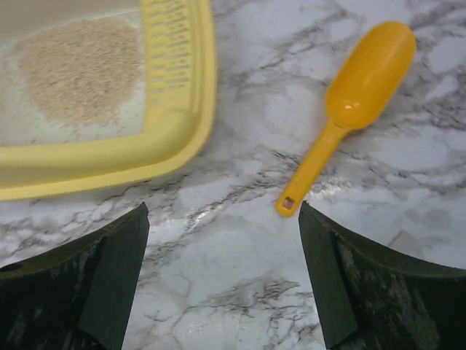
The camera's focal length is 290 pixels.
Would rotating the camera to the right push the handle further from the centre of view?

no

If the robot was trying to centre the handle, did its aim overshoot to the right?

no

